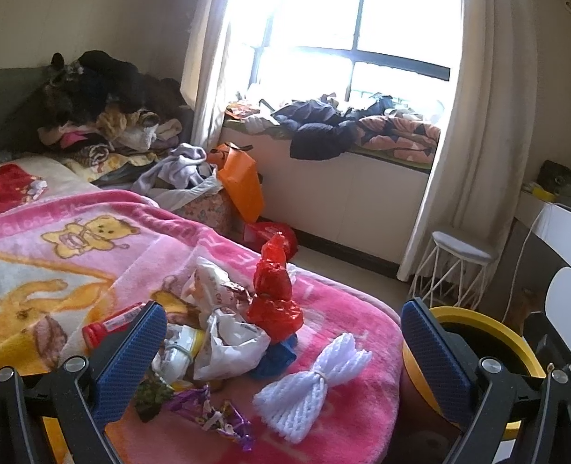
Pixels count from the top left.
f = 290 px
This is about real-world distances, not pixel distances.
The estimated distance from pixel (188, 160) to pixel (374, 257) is 120 cm.
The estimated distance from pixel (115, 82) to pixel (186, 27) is 100 cm.
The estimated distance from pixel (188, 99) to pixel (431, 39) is 191 cm.
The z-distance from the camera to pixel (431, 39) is 168 cm.
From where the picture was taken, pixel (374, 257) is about 165 cm away.
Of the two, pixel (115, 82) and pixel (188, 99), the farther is pixel (188, 99).
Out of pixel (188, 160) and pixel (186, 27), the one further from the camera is pixel (186, 27).
